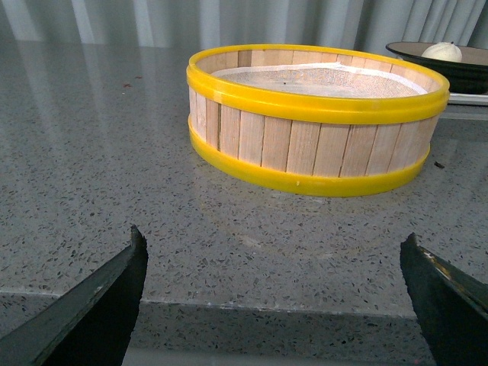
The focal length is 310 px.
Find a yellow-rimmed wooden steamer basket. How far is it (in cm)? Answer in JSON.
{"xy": [302, 144], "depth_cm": 19.6}
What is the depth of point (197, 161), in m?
0.250
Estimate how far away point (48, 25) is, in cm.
71.6
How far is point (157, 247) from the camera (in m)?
0.165
